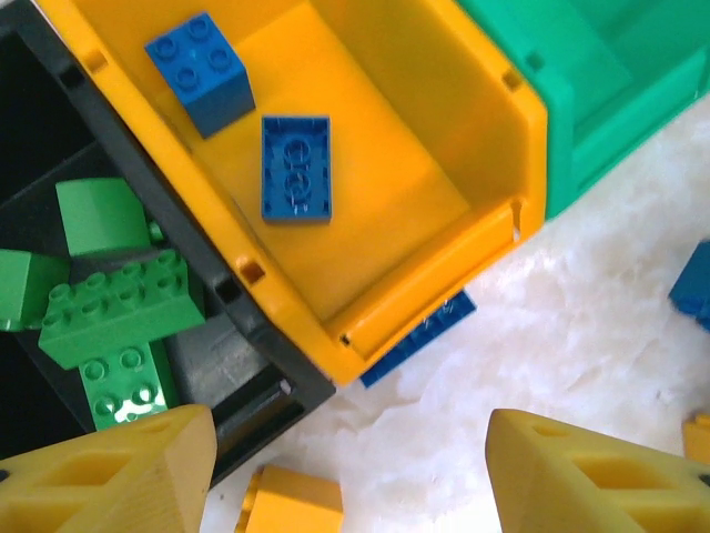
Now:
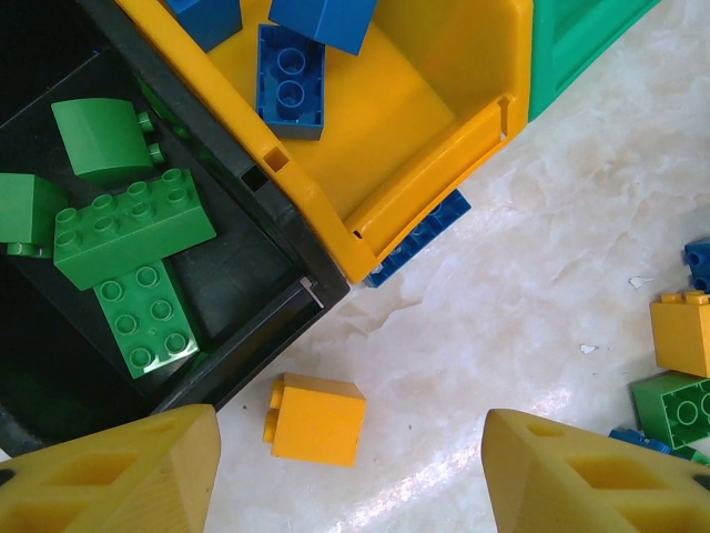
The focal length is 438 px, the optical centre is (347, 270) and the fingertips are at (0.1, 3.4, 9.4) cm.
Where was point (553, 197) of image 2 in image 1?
[573, 296]
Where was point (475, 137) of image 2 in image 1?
[483, 239]
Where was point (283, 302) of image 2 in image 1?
[261, 404]
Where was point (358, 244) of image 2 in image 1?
[344, 351]
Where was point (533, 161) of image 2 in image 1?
[553, 257]
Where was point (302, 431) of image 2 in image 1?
out of view
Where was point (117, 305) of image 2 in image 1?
[98, 386]
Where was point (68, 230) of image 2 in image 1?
[56, 310]
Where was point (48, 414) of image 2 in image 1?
out of view
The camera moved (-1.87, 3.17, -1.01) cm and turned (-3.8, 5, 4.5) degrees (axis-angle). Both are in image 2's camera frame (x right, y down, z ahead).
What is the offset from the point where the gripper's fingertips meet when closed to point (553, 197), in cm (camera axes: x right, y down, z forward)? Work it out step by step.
Match in image 1: (573, 296)
Lens distortion: small
Without the rotation = (573, 296) rotated by (3.8, -5, -4.5) degrees = (527, 251)
Parallax in y = 251 − 197 = 54 px
Pixels from centre = 251 − 270 = -19 px
Depth = (focal length × move down − pixels from centre × move ahead) ÷ parallax = (438 × 3.17 − (-19) × (-1.01)) ÷ 54 = (1388.46 − 19.19) ÷ 54 = 1369.27 ÷ 54 = 25.4 cm
Right of the camera = (x − centre x) × depth ÷ focal length = (553 − 347) × 25.4 ÷ 438 = 11.9 cm
Down from the camera = (y − centre y) × depth ÷ focal length = (197 − 270) × 25.4 ÷ 438 = -4.2 cm
From the fingertips = (right, down, depth) − fingertips = (11.9, -4.2, 25.4) − (0.1, 3.4, 9.4) = (11.8, -7.6, 16.0) cm
If I closed now, would that point be between the fingertips? no
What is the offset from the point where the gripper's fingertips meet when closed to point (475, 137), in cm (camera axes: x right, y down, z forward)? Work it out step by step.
Match in image 1: (483, 239)
Lens distortion: small
Without the rotation = (483, 239) rotated by (3.8, -5, -4.5) degrees = (439, 202)
Parallax in y = 202 − 137 = 65 px
Pixels from centre = 202 − 270 = -68 px
Depth = (focal length × move down − pixels from centre × move ahead) ÷ parallax = (438 × 3.17 − (-68) × (-1.01)) ÷ 65 = (1388.46 − 68.68) ÷ 65 = 1319.78 ÷ 65 = 20.3 cm
Right of the camera = (x − centre x) × depth ÷ focal length = (475 − 347) × 20.3 ÷ 438 = 5.9 cm
Down from the camera = (y − centre y) × depth ÷ focal length = (137 − 270) × 20.3 ÷ 438 = -6.2 cm
From the fingertips = (right, down, depth) − fingertips = (5.9, -6.2, 20.3) − (0.1, 3.4, 9.4) = (5.8, -9.6, 10.9) cm
If I closed now, would that point be between the fingertips? no
